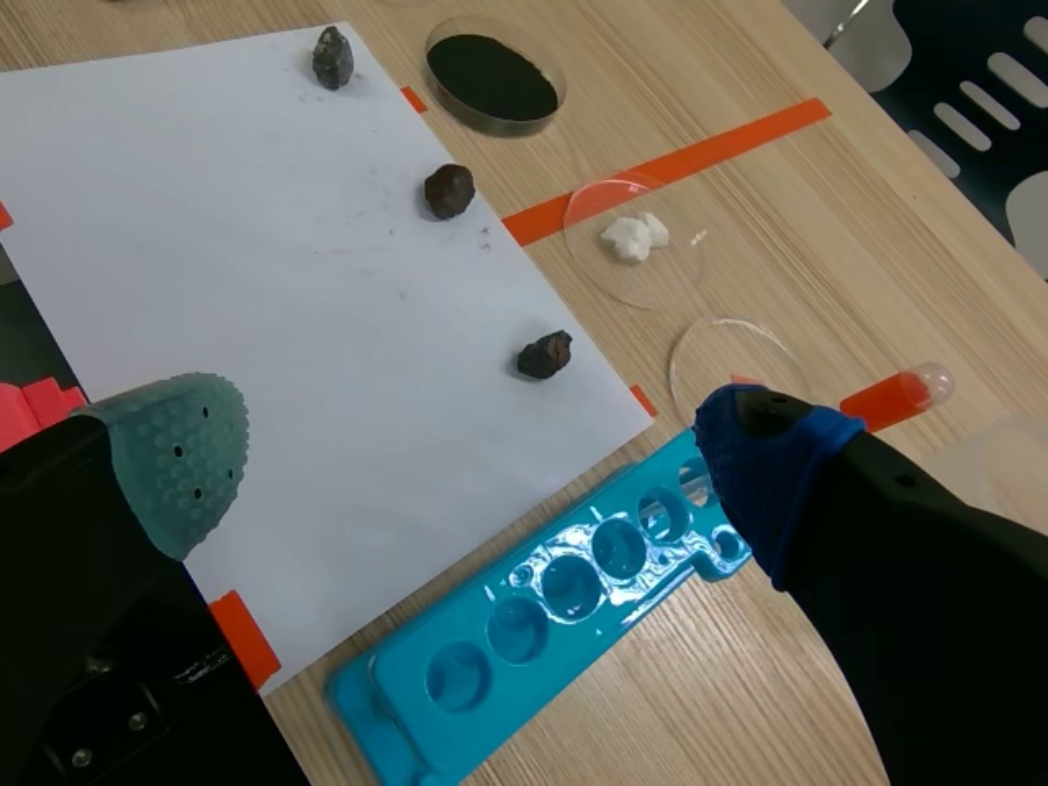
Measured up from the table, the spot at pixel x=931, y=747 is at 203 mm.
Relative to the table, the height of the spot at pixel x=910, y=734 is 200 mm.
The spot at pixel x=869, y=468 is 207 mm above the table.
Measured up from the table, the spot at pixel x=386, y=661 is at 19 mm.
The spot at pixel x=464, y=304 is 0 mm above the table.
